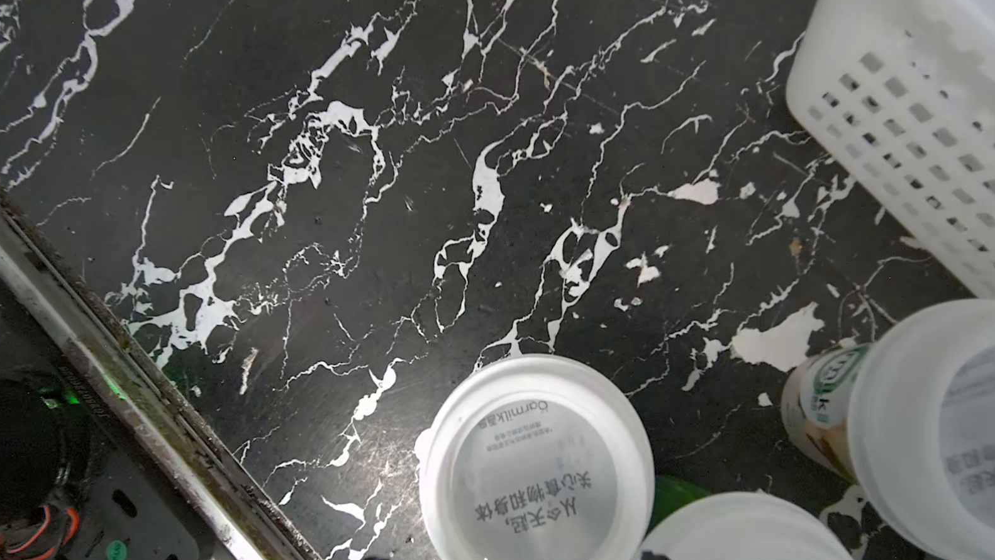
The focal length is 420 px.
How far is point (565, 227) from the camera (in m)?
0.203
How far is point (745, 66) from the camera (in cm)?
20.3
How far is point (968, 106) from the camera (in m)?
0.122
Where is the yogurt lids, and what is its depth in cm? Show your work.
Position in the image: (534, 483)
Edges: (419, 482), (653, 490)
Apparent span = sqrt((653 - 419)^2 + (490 - 482)^2) = 234 px
Physical span: about 7.0 cm
Depth = focal length * physical span / apparent span = 420 * 7.0 / 234 = 12.6 cm
